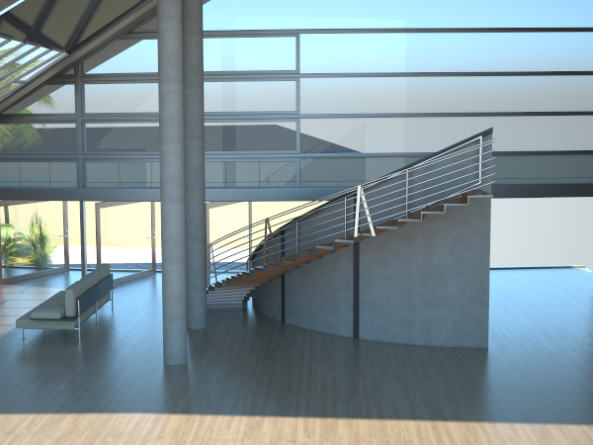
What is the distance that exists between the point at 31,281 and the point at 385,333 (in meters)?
9.55

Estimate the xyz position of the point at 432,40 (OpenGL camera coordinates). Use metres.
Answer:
(3.01, 4.05, -19.67)

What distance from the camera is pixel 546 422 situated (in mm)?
11315

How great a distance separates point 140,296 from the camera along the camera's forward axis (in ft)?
62.0

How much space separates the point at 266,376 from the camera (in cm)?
1314

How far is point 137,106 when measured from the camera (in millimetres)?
19580

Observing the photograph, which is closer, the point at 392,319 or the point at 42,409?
the point at 42,409

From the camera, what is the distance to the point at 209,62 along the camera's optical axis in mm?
19377

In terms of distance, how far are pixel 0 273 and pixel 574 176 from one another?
44.0 feet

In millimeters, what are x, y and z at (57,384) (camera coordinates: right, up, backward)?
(-3482, -2362, -12629)

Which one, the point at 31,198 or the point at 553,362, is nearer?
the point at 553,362

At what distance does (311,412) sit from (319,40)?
401 inches

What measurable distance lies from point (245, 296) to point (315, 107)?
472 centimetres

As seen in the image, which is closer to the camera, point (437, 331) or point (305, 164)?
point (437, 331)

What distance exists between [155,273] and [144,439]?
11.3 meters

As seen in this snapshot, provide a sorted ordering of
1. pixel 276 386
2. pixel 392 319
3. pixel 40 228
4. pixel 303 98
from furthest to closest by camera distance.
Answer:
pixel 40 228, pixel 303 98, pixel 392 319, pixel 276 386

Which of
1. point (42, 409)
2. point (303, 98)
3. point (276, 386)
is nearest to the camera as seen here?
point (42, 409)

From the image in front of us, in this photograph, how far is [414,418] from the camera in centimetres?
1138

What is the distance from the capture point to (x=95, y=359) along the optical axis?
13.9 m

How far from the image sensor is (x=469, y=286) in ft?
48.4

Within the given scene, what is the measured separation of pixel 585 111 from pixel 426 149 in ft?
12.2

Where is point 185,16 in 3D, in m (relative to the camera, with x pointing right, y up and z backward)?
(-1.97, 3.65, -15.35)

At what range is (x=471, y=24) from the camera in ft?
64.9
